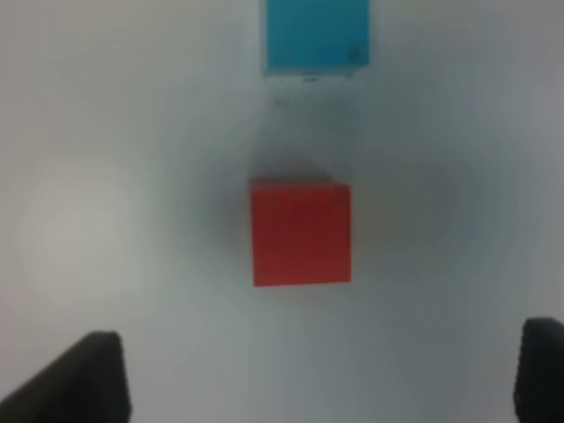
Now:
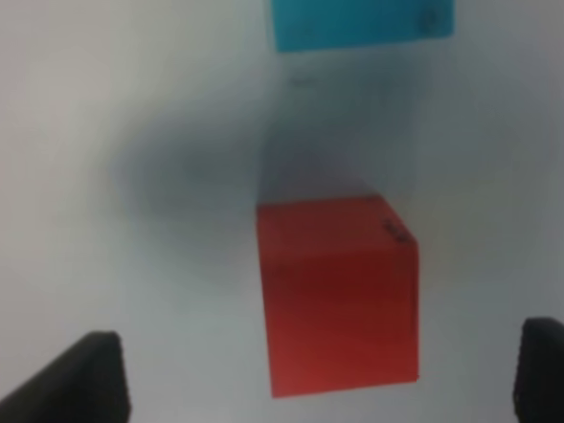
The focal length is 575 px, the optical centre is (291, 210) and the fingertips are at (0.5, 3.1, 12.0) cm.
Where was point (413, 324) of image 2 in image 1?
[346, 240]
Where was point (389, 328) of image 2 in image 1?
[331, 241]
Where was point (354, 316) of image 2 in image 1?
[309, 232]
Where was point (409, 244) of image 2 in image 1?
[344, 188]
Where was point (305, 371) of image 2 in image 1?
[277, 269]
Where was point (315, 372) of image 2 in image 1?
[283, 270]
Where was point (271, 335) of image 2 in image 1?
[255, 243]
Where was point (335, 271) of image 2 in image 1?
[298, 201]
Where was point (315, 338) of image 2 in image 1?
[284, 245]
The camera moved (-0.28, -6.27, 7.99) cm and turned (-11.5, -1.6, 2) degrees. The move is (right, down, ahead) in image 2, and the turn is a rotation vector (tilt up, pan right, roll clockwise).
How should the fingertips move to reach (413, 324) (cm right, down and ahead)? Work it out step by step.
Same point in image 1: (346, 240)
Lens distortion: small
Without the rotation = (346, 240) rotated by (11.5, 1.6, -2) degrees = (362, 122)
Shift in y = 122 - 324 = -202 px
Pixels from centre = 122 - 210 = -88 px
Depth = (focal length · move down - pixels from centre · move ahead) / shift = (575 · (-6.27) - (-88) · 7.99) / (-202) = (-3605.25 - (-703.12)) / (-202) = -2902.13 / (-202) = 14.4 cm
Right of the camera = (x - centre x) · depth / focal length = (413 - 291) · 14.4 / 575 = 3.1 cm
Down from the camera = (y - centre y) · depth / focal length = (324 - 210) · 14.4 / 575 = 2.9 cm
Offset = (right, down, depth) - fingertips = (3.1, 2.9, 14.4) - (0.5, 3.1, 12.0) = (2.6, -0.2, 2.4) cm
Between the fingers? no
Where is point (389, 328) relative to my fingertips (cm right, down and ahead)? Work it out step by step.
Same point in image 1: (331, 241)
Lens distortion: small
Without the rotation = (331, 241) rotated by (11.5, 1.6, -2) degrees = (347, 123)
Shift in y = 123 - 328 = -205 px
Pixels from centre = 123 - 210 = -87 px
Depth = (focal length · move down - pixels from centre · move ahead) / shift = (575 · (-6.27) - (-87) · 7.99) / (-205) = (-3605.25 - (-695.13)) / (-205) = -2910.12 / (-205) = 14.2 cm
Right of the camera = (x - centre x) · depth / focal length = (389 - 291) · 14.2 / 575 = 2.4 cm
Down from the camera = (y - centre y) · depth / focal length = (328 - 210) · 14.2 / 575 = 2.9 cm
Offset = (right, down, depth) - fingertips = (2.4, 2.9, 14.2) - (0.5, 3.1, 12.0) = (1.9, -0.2, 2.2) cm
Between the fingers? no
